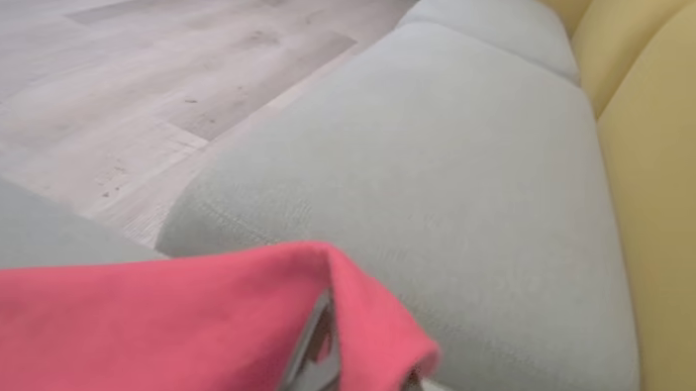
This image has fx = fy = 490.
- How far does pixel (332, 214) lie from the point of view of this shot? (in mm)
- Maybe 535 millimetres.
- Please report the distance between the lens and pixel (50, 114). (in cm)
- It's roughly 115.0 centimetres from the lens.
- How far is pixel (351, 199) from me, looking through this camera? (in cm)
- That's 55.8 centimetres.
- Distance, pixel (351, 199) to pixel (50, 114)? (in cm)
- I'd say 93.2 centimetres.
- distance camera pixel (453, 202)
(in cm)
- It's 60.3 centimetres away.
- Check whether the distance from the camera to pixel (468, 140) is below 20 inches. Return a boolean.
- False
